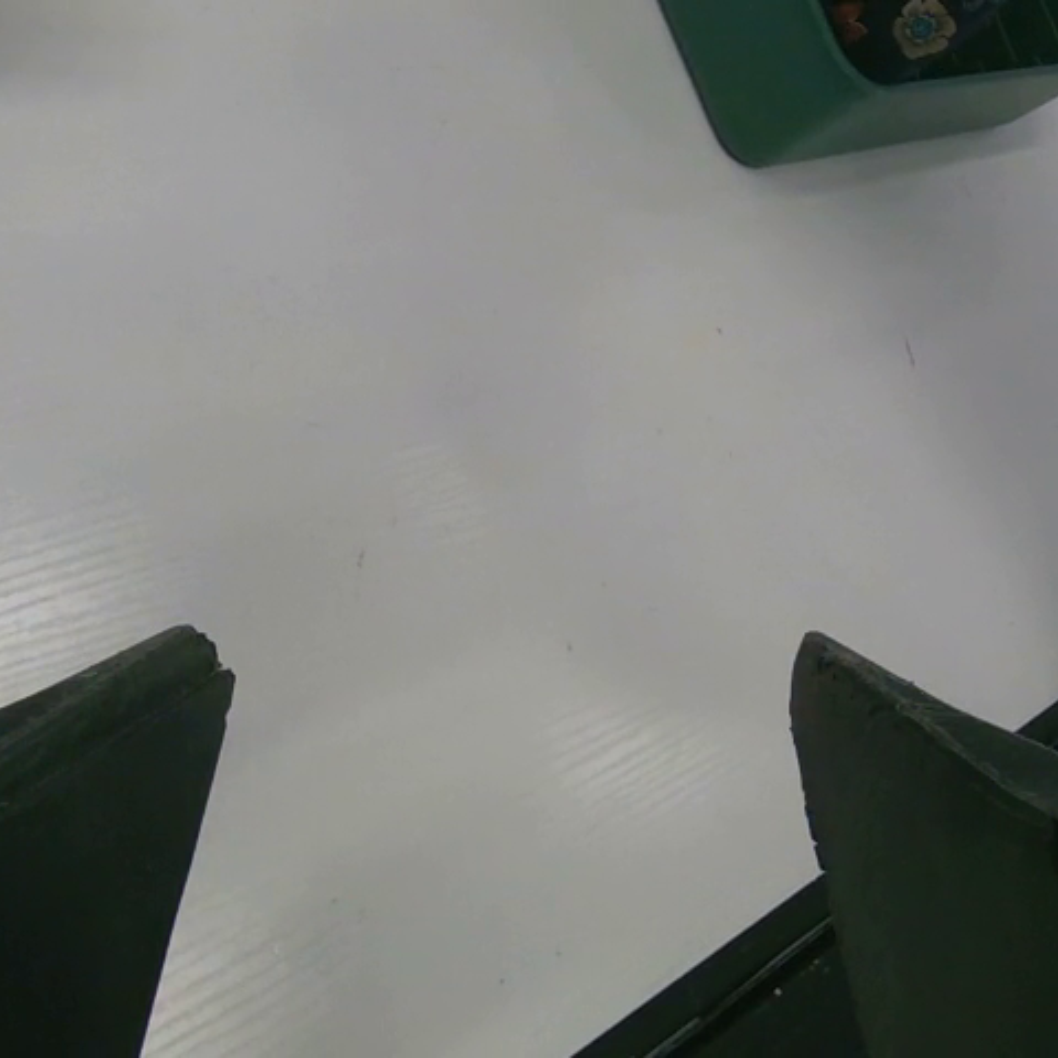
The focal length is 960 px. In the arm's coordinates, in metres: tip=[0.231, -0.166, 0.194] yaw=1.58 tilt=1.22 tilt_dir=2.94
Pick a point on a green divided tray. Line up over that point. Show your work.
Green divided tray: pixel (796, 109)
Spot straight below the gripper: (234, 729)
Offset right in the image: about 0.214 m
Offset up in the image: about 0.284 m
Image right, in the arm's axes = (cos(yaw), sin(yaw)) = (cos(1.58), sin(1.58)) = (-0.009, 1.000)
Image up, in the arm's axes = (-sin(yaw), cos(yaw)) = (-1.000, -0.009)
Move = offset right * image right + offset up * image up = 0.214 * (-0.009, 1.000) + 0.284 * (-1.000, -0.009) = (-0.286, 0.211) m
New position = tip + move = (0.231, -0.166) + (-0.286, 0.211) = (-0.055, 0.045) m
Length of the move = sqrt((-0.286)^2 + 0.211^2) = 0.355 m
Lined up to begin with (within 0.02 m)? 0.355 >= 0.02, so no
